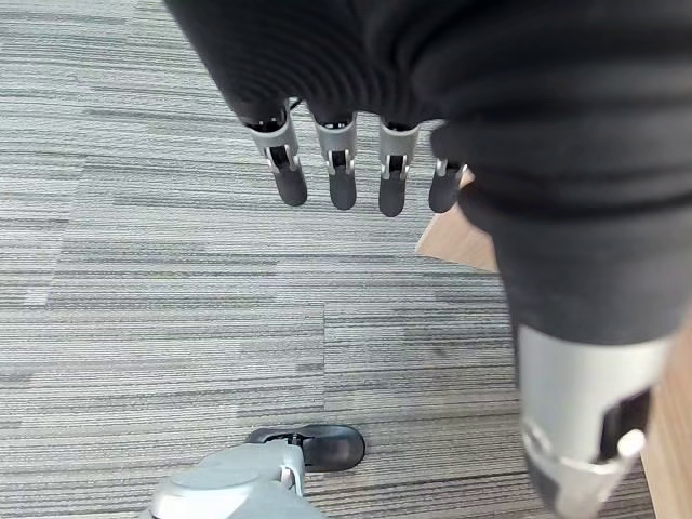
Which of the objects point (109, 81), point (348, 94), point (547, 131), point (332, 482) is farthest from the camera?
point (109, 81)

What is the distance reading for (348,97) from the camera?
0.085 m

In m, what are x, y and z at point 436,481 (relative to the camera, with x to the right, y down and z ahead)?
(0.113, 0.275, 0.465)

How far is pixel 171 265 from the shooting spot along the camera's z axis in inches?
20.97

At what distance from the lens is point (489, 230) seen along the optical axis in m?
0.067

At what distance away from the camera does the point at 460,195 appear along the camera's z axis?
73 millimetres

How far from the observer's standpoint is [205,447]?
0.453 meters

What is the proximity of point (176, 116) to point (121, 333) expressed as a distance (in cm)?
39.8

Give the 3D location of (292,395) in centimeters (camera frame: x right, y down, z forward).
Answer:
(-8.6, 16.5, 48.4)

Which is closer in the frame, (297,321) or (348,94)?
(348,94)

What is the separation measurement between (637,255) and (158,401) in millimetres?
543

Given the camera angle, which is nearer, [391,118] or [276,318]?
[391,118]

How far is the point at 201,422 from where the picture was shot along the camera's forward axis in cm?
46.2

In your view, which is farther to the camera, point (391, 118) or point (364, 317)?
point (364, 317)

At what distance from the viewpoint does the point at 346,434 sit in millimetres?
457

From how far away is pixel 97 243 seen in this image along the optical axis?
53.0 centimetres

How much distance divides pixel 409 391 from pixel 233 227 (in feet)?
1.256

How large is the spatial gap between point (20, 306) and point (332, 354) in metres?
0.451

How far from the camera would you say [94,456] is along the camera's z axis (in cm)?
43.9

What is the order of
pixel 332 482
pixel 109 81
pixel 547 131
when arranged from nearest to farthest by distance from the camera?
1. pixel 547 131
2. pixel 332 482
3. pixel 109 81

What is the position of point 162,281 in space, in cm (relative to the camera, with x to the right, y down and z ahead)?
(-29.1, 0.3, 52.3)

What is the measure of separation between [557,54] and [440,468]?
524 millimetres

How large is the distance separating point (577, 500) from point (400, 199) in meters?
0.145
